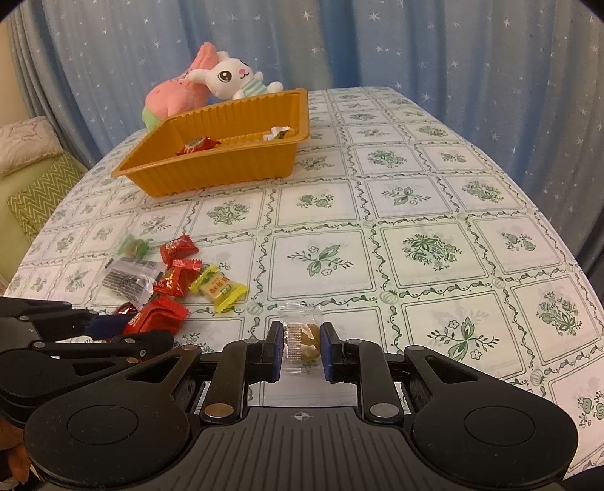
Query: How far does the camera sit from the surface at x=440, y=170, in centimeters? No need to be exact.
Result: approx. 32 cm
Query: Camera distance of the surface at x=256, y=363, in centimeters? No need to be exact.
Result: approx. 9 cm
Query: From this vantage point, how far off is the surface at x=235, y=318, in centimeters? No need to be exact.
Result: approx. 21 cm
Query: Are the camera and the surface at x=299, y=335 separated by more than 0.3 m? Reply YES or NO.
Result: NO
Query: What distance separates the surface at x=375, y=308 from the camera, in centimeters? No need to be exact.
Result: approx. 20 cm
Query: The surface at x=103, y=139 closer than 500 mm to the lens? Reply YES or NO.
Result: NO
